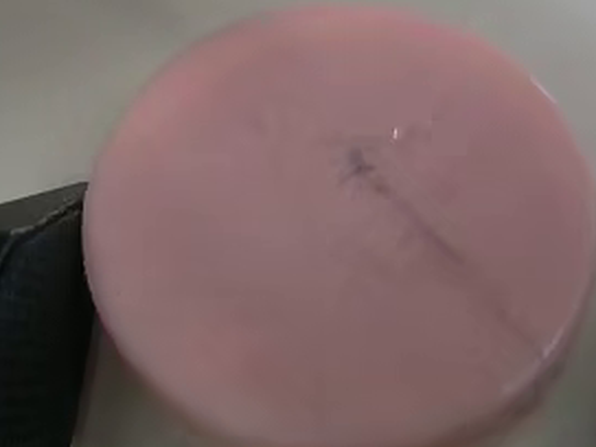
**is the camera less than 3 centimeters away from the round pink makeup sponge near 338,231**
Nope

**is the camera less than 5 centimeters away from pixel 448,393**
Nope

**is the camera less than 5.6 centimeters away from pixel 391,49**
Nope

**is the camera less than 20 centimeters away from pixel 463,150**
Yep

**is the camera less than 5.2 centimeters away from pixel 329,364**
Nope

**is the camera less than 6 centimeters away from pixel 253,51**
Nope

